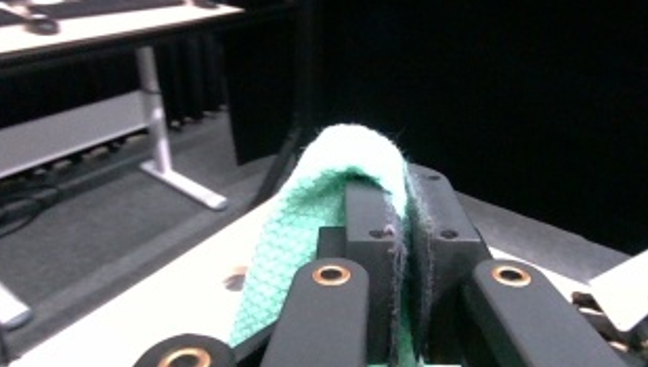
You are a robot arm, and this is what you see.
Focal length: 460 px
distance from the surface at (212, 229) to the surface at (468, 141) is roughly 99 cm
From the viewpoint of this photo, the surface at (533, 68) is 127 cm away.
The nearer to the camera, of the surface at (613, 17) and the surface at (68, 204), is the surface at (613, 17).
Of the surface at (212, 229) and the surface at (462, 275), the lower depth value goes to the surface at (462, 275).
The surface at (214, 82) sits 259 cm from the camera.
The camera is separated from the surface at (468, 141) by 148 cm.
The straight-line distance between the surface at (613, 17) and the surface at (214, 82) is 201 cm.
